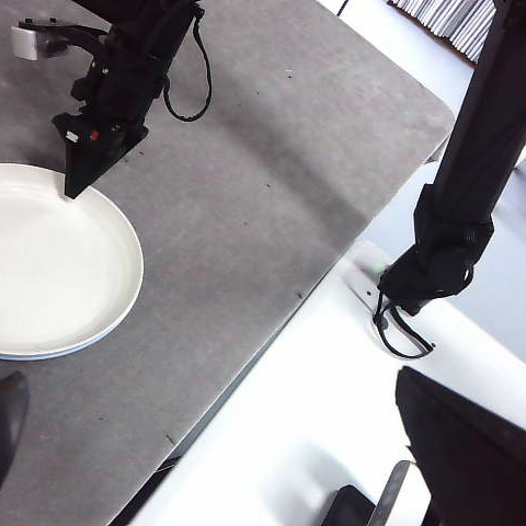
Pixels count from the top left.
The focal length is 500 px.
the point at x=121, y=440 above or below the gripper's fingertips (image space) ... Below.
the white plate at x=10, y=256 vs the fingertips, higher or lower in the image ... Higher.
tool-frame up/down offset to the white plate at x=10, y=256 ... 3.3 in down.
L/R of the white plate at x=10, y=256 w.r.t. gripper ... Left.
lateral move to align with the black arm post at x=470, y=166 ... 9.5 in to the right.
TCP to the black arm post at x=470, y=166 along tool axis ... 14.7 in.
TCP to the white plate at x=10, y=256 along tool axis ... 12.8 in.
